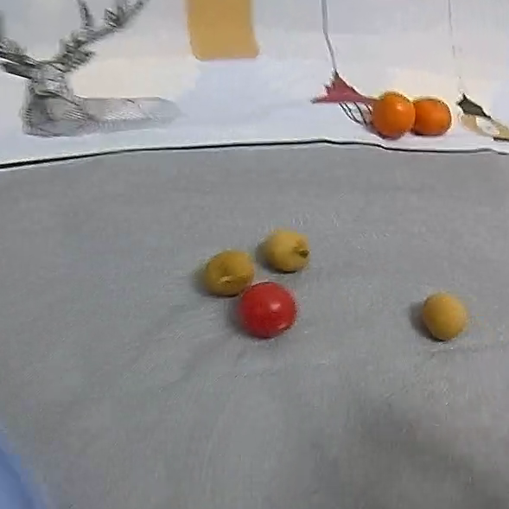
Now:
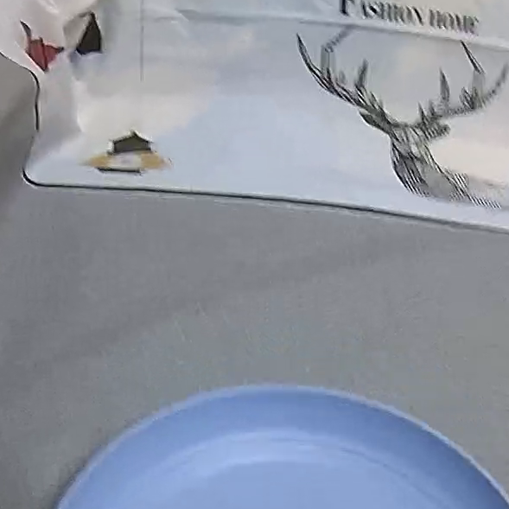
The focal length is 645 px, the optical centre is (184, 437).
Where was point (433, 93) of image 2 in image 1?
[74, 22]
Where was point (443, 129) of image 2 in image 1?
[87, 55]
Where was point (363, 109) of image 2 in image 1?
[2, 58]
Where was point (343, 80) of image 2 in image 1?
out of view
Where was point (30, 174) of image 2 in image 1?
out of view
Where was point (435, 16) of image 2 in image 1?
out of view
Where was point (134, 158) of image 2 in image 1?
out of view
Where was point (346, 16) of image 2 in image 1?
out of view
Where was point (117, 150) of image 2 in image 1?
out of view
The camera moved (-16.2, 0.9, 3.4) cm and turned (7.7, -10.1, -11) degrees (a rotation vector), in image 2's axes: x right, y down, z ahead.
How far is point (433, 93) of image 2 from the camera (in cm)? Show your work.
In image 1: (74, 22)
Lens distortion: too large to triangulate
Depth ≈ 47.1 cm
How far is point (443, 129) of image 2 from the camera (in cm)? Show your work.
In image 1: (87, 55)
Lens distortion: too large to triangulate
Depth ≈ 47.6 cm
